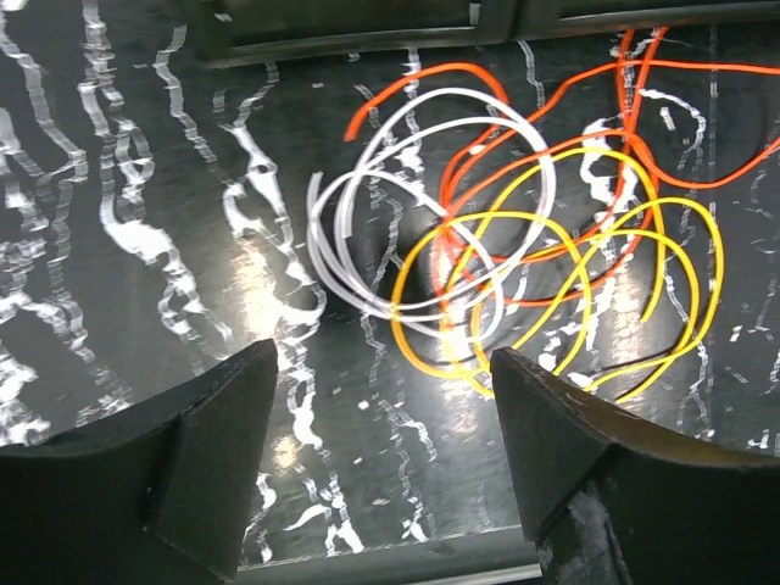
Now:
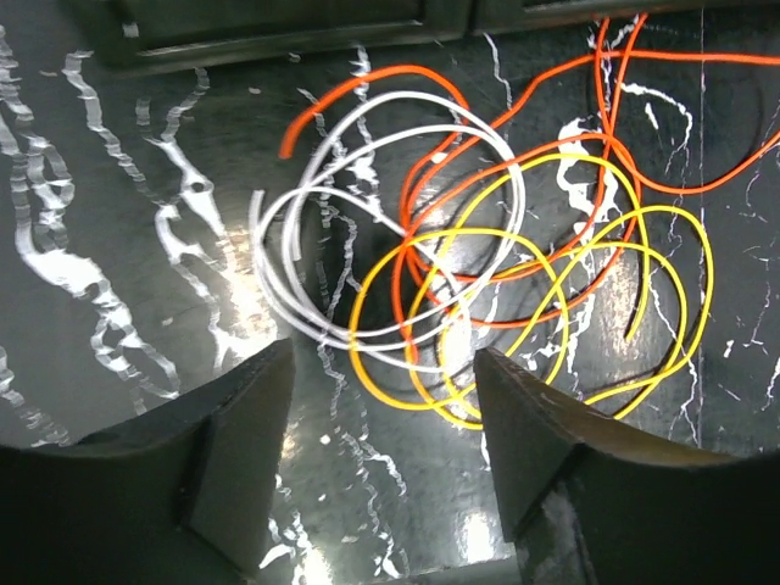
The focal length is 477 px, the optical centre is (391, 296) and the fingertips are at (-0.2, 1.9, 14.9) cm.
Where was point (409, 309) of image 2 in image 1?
[446, 284]
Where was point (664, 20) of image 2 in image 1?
[679, 33]
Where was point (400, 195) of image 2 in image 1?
[441, 181]
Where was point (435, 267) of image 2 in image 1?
[471, 247]
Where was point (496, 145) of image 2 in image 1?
[530, 138]
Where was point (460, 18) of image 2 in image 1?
[503, 25]
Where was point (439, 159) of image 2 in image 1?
[477, 150]
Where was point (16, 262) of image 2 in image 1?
[98, 231]
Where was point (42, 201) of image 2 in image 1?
[125, 177]
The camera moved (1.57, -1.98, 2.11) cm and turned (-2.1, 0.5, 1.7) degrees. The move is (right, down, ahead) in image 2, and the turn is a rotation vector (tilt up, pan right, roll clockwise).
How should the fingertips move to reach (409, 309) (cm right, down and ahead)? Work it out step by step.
Match in image 1: (446, 284)
Lens distortion: small
Without the rotation = (446, 284) rotated by (2.1, -0.5, -1.7) degrees = (441, 265)
Disparity in y = 265 - 309 = -44 px
Pixels from centre = 265 - 296 = -31 px
Depth = (focal length × move down - pixels from centre × move ahead) / disparity = (477 × (-1.98) - (-31) × 2.11) / (-44) = (-944.46 - (-65.41)) / (-44) = -879.05 / (-44) = 20.0 cm
Right of the camera = (x - centre x) × depth / focal length = (409 - 391) × 20.0 / 477 = 0.8 cm
Down from the camera = (y - centre y) × depth / focal length = (309 - 296) × 20.0 / 477 = 0.5 cm
Offset = (right, down, depth) - fingertips = (0.8, 0.5, 20.0) - (-0.2, 1.9, 14.9) = (1.0, -1.4, 5.1) cm
Between the fingers? no
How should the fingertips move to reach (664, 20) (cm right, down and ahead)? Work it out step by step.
Match in image 1: (679, 33)
Lens distortion: small, but the parallax is too slight for a reliable depth
Depth ≈ 18.7 cm
Right of the camera ≈ 10.9 cm
Down from the camera ≈ -11.0 cm
Offset = (right, down, depth) - fingertips = (10.9, -11.0, 18.7) - (-0.2, 1.9, 14.9) = (11.1, -12.9, 3.8) cm
Between the fingers? no
